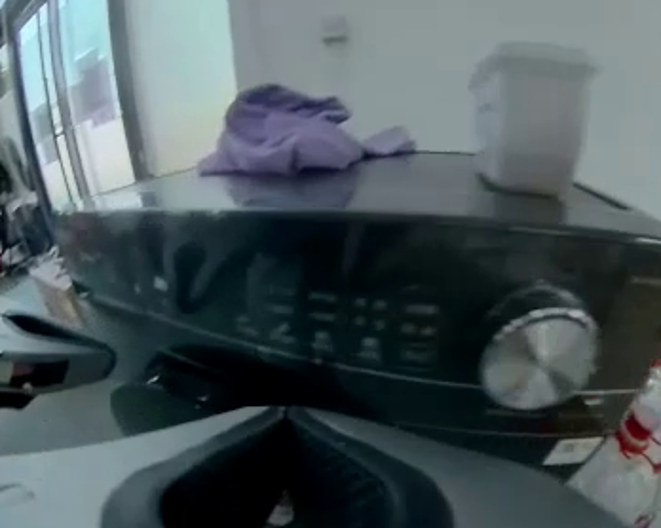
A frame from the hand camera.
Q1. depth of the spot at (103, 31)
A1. The depth is 119.1 centimeters.

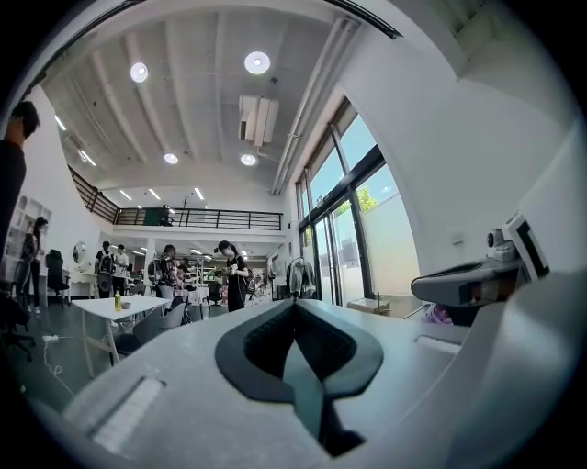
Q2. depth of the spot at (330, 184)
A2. The depth is 307.6 centimeters.

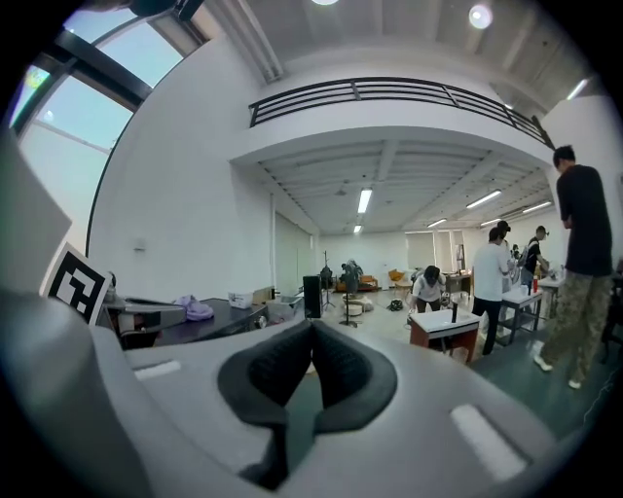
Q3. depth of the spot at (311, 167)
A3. The depth is 213.7 centimeters.

